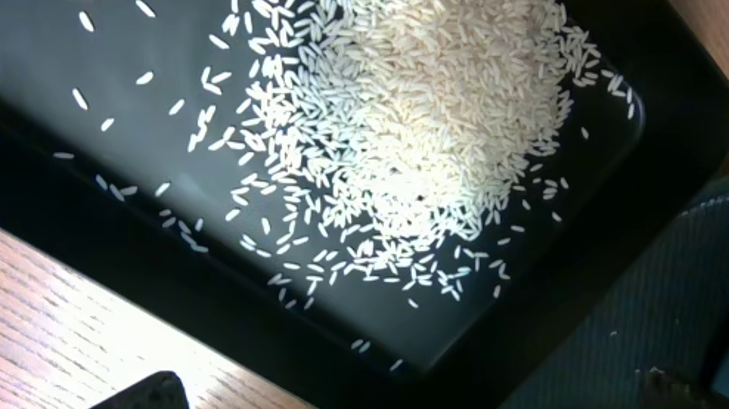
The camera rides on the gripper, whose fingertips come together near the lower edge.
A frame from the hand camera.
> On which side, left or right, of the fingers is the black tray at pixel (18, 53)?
left
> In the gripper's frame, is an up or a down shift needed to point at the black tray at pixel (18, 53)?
up
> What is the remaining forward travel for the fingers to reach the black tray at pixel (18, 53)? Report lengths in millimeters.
96 mm
